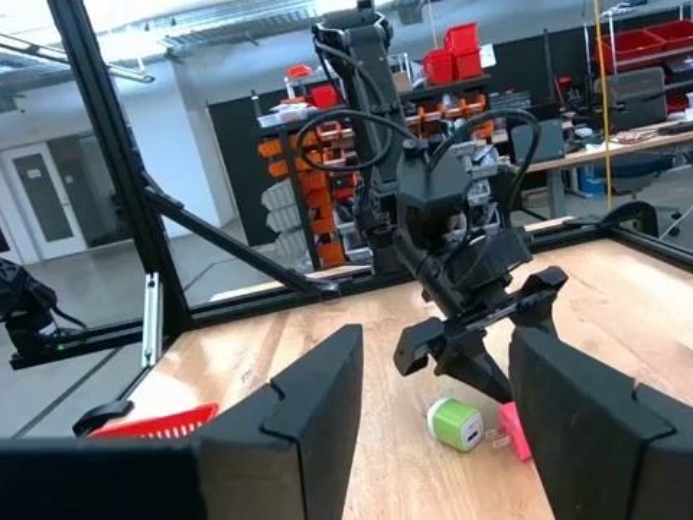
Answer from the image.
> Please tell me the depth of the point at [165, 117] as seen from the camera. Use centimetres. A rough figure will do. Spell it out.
Four hundred fifty-two centimetres.
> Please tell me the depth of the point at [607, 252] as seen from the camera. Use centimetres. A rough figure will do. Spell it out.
Sixty-six centimetres.
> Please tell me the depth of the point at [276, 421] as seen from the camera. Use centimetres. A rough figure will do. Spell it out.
Six centimetres.
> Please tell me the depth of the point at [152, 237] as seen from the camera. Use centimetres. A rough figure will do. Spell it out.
Seventy-two centimetres.
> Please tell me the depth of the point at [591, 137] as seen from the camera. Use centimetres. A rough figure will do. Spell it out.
Two hundred twenty-nine centimetres.
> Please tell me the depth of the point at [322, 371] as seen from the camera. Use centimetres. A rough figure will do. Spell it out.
Eight centimetres.
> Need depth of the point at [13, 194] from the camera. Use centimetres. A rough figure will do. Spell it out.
Four hundred fifty-two centimetres.
